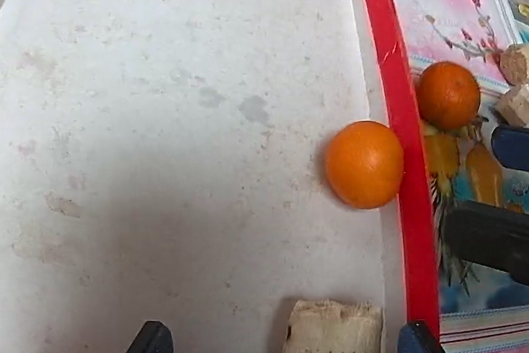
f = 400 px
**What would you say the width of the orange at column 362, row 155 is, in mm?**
32

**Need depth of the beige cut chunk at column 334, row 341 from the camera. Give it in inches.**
4.8

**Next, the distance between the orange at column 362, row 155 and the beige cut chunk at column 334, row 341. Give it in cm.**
7.1

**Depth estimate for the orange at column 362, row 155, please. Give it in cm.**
14.9

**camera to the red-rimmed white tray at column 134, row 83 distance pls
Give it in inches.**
5.9

